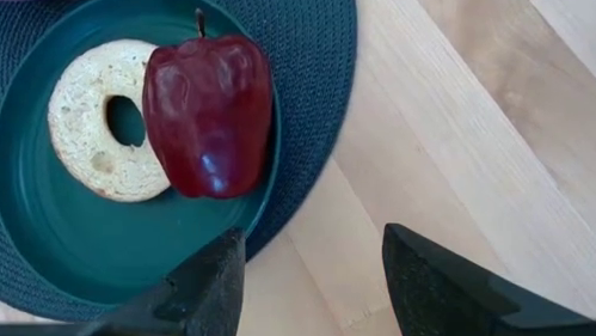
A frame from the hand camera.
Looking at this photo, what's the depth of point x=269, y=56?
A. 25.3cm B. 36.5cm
A. 25.3cm

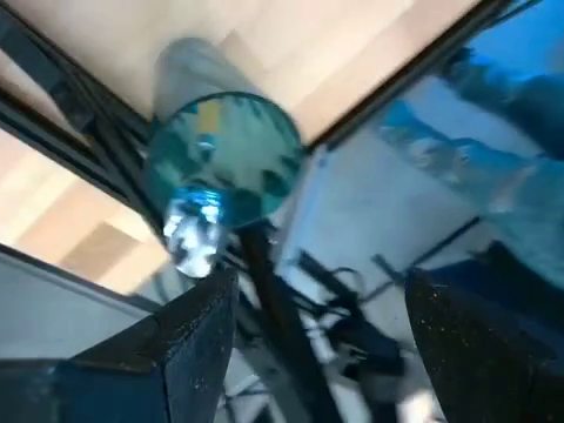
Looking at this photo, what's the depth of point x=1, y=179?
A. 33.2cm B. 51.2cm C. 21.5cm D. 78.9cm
A. 33.2cm

